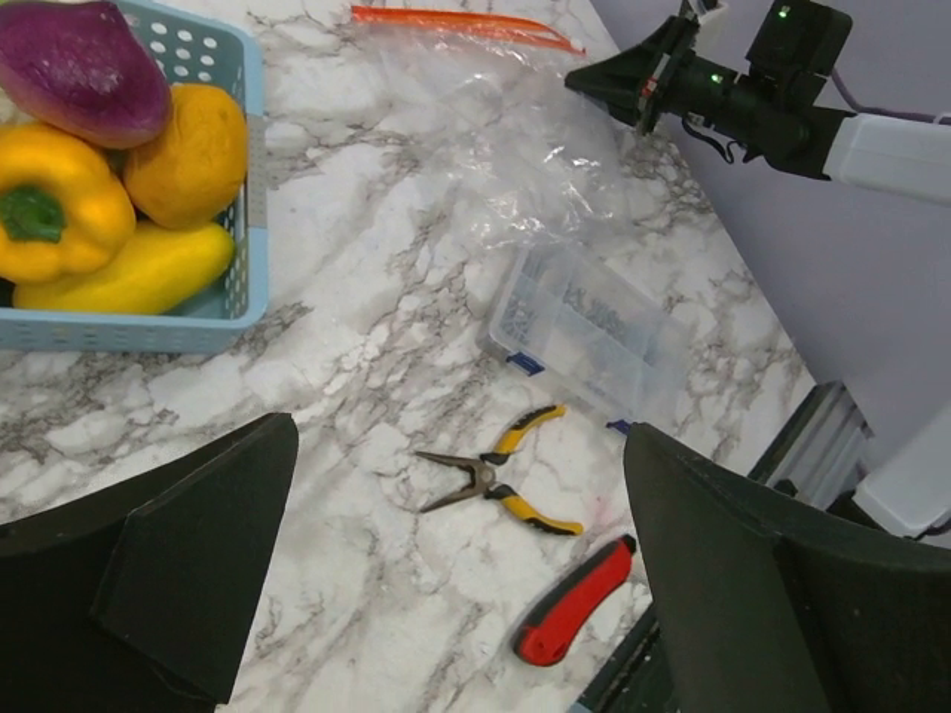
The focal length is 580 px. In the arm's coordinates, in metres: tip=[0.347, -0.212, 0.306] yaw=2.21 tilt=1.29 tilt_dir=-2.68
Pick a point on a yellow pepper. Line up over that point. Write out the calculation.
Yellow pepper: at (67, 214)
Going straight down, the gripper lands at: (243, 526)
Offset right in the picture: about -0.118 m
Offset up in the picture: about 0.128 m
Picture right, in the arm's axes = (cos(yaw), sin(yaw)) = (cos(2.21), sin(2.21)) = (-0.597, 0.803)
Picture up, in the arm's axes = (-sin(yaw), cos(yaw)) = (-0.803, -0.597)
Move = offset right * picture right + offset up * picture up = -0.118 * (-0.597, 0.803) + 0.128 * (-0.803, -0.597) = (-0.032, -0.171) m
Target = tip + move = (0.347, -0.212) + (-0.032, -0.171) = (0.315, -0.383) m
Distance to move = sqrt((-0.032)^2 + (-0.171)^2) = 0.174 m
Lined up before moving (within 0.02 m)? 0.174 >= 0.02, so no
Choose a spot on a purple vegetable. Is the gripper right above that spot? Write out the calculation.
Purple vegetable: at (78, 70)
Going straight down, the gripper lands at: (243, 526)
Offset right in the picture: about -0.123 m
Offset up in the picture: about 0.178 m
Picture right, in the arm's axes = (cos(yaw), sin(yaw)) = (cos(2.21), sin(2.21)) = (-0.597, 0.803)
Picture up, in the arm's axes = (-sin(yaw), cos(yaw)) = (-0.803, -0.597)
Move = offset right * picture right + offset up * picture up = -0.123 * (-0.597, 0.803) + 0.178 * (-0.803, -0.597) = (-0.070, -0.205) m
Target = tip + move = (0.347, -0.212) + (-0.070, -0.205) = (0.277, -0.417) m
Distance to move = sqrt((-0.070)^2 + (-0.205)^2) = 0.217 m
Lined up (within 0.02 m)? 0.217 >= 0.02, so no
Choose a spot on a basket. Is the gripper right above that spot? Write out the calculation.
Basket: at (193, 48)
Going straight down, the gripper lands at: (243, 526)
Offset right in the picture: about -0.085 m
Offset up in the picture: about 0.298 m
Picture right, in the arm's axes = (cos(yaw), sin(yaw)) = (cos(2.21), sin(2.21)) = (-0.597, 0.803)
Picture up, in the arm's axes = (-sin(yaw), cos(yaw)) = (-0.803, -0.597)
Move = offset right * picture right + offset up * picture up = -0.085 * (-0.597, 0.803) + 0.298 * (-0.803, -0.597) = (-0.189, -0.246) m
Target = tip + move = (0.347, -0.212) + (-0.189, -0.246) = (0.158, -0.458) m
Distance to move = sqrt((-0.189)^2 + (-0.246)^2) = 0.310 m
Lined up (within 0.02 m)? 0.310 >= 0.02, so no
